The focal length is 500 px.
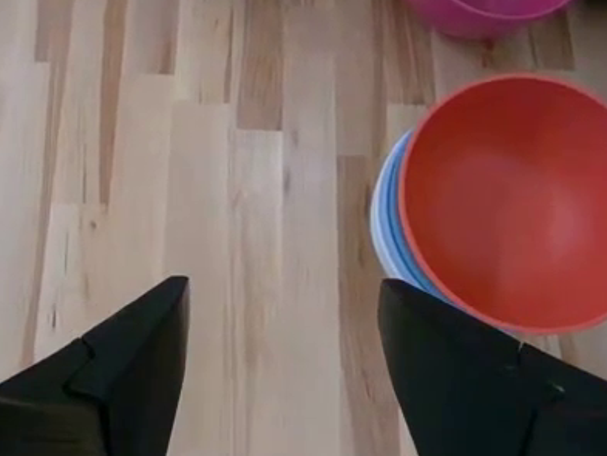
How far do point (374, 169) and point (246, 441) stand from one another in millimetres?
231

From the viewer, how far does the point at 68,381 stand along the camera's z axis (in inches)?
2.38

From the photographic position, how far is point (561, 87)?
1.022 ft

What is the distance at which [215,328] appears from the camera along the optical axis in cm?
36.8

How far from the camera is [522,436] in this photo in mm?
66

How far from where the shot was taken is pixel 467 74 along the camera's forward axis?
0.454 meters

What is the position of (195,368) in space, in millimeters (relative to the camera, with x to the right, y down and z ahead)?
(-80, 102, 360)

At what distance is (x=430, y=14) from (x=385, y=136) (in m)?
0.102

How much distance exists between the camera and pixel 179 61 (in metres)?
0.406

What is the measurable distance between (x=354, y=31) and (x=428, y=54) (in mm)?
69

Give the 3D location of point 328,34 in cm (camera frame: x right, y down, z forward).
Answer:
(2.0, -16.9, 43.7)

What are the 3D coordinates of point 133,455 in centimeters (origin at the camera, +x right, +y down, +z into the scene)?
(-2.3, 3.1, 6.7)

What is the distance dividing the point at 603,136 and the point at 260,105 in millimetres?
239

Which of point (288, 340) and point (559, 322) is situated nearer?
point (559, 322)

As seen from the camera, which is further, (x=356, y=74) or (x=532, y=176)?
(x=356, y=74)

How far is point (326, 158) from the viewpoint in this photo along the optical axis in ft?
1.352

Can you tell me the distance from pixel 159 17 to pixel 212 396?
0.310m

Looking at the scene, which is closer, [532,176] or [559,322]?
[559,322]

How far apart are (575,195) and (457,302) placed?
0.131 m

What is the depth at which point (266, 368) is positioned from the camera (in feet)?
1.212

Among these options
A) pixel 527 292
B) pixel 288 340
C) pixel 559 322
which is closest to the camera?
pixel 559 322

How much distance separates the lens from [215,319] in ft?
1.212

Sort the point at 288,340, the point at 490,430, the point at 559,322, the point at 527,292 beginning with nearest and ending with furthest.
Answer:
the point at 490,430
the point at 559,322
the point at 527,292
the point at 288,340
